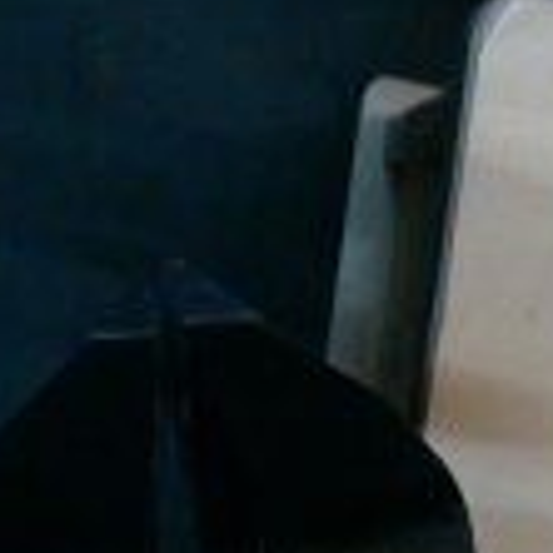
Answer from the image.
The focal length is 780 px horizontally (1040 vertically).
**Question:** Does pixel (490, 331) appear closer to the camera than pixel (32, 47) in this picture? Write 1 for yes and 0 for no.
**Answer:** 1

**Question:** Check the photo: how much farther is pixel (166, 52) than pixel (525, 341) in inches? Answer in a sentence.
**Answer:** Depth difference is 4.8 inches.

**Question:** Which is the far one, pixel (246, 411) or pixel (62, 17)? Answer in a sentence.
**Answer:** Pixel (62, 17) is the farther one.

**Question:** distance from camera to pixel (286, 381) in inches? Tell me briefly.
**Answer:** Estimated at 3.9 inches.

**Question:** What's the distance between pixel (246, 411) and pixel (166, 52) in inches? Answer in a sentence.
**Answer:** The distance is about 8.7 inches.

**Question:** I'd like to know the distance between pixel (525, 341) and pixel (286, 381). Answer in inches. Answer in a sentence.
**Answer:** The distance is about 3.5 inches.

